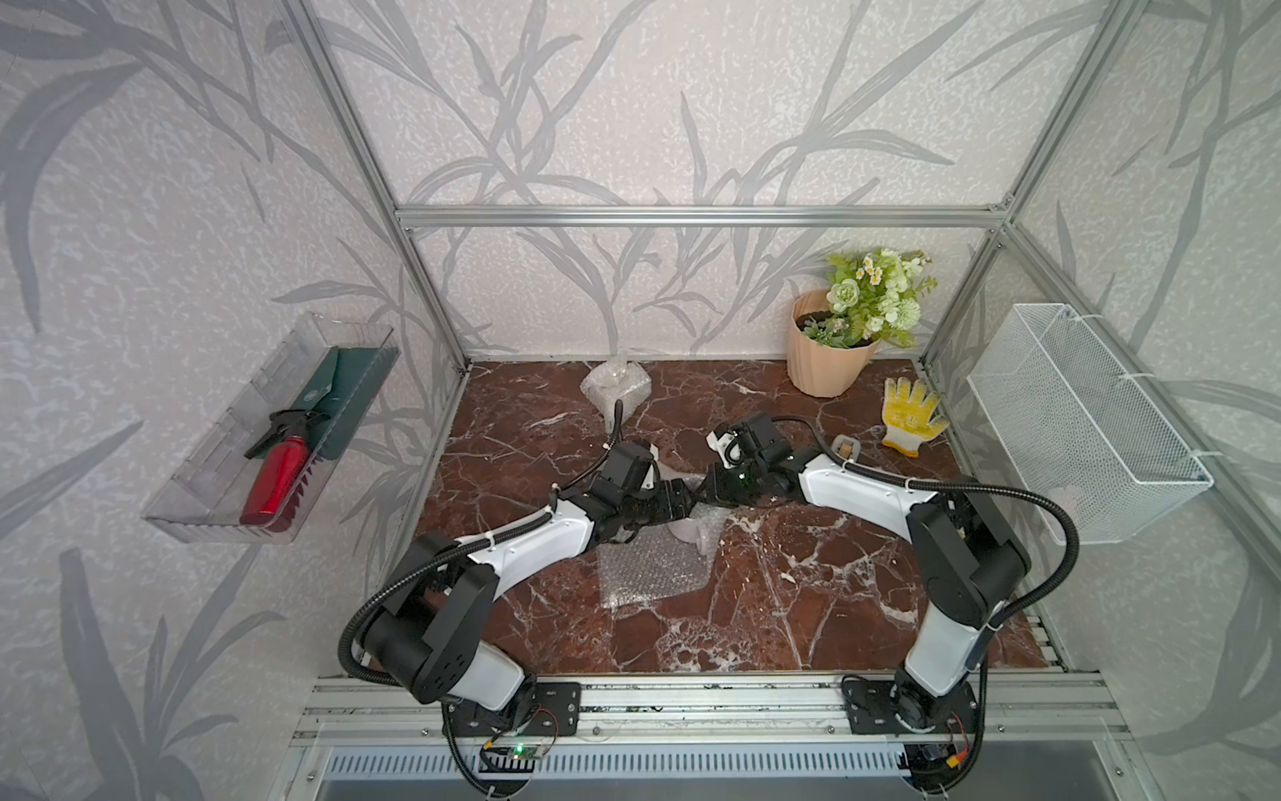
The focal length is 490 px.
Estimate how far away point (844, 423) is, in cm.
111.1
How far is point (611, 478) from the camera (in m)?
0.70
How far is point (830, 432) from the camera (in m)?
1.10
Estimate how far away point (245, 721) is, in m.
0.66
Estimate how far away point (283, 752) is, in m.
0.72
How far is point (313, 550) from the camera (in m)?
0.78
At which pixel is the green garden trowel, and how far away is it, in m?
(337, 391), 0.735 m
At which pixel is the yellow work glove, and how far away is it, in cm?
(907, 416), 111.5 cm
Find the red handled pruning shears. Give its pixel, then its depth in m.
(281, 454), 0.620 m
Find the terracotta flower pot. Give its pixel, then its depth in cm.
(808, 358), 105.1 cm
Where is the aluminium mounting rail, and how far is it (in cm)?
(777, 710), 76.5 cm
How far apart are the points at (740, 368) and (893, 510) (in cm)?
71.4
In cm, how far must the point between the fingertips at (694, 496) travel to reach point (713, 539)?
8.8
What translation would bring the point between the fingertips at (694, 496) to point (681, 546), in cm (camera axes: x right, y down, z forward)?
-2.3, 9.7, 1.8
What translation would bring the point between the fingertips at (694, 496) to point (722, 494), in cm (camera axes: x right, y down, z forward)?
4.3, -2.1, -9.4
